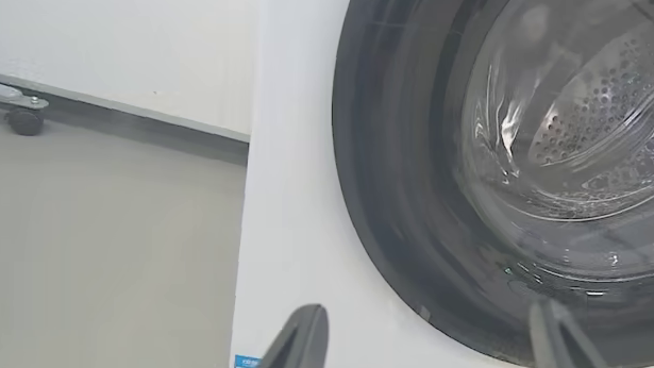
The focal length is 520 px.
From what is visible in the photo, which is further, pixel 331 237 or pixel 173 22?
pixel 173 22

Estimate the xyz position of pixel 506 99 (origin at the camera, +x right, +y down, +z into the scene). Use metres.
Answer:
(0.149, -0.070, 0.428)

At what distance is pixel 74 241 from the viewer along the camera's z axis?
2.831 feet

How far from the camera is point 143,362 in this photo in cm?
67.3

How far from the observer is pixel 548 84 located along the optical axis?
426mm

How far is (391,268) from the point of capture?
0.433m

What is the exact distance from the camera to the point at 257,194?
44.5 cm

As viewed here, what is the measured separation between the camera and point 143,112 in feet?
3.724

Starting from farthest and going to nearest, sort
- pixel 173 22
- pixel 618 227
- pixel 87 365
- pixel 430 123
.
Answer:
pixel 173 22
pixel 87 365
pixel 618 227
pixel 430 123

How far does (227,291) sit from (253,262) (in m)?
0.360

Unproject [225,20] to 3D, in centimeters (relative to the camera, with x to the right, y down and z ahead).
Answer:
(-17.4, -28.6, 102.7)

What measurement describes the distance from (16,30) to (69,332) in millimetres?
642

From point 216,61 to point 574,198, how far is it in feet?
2.544

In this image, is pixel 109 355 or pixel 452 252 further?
pixel 109 355

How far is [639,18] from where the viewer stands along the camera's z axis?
0.385 meters

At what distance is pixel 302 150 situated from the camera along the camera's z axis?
1.388ft

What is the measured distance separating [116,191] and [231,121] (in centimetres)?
25.7

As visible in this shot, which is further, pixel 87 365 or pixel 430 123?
pixel 87 365

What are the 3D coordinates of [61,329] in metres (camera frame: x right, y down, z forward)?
(-0.335, 0.188, 0.702)

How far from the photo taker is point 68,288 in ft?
2.530

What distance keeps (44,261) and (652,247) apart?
80.4 centimetres

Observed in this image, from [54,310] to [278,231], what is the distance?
0.434 metres

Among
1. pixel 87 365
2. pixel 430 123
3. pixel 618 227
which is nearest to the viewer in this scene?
pixel 430 123
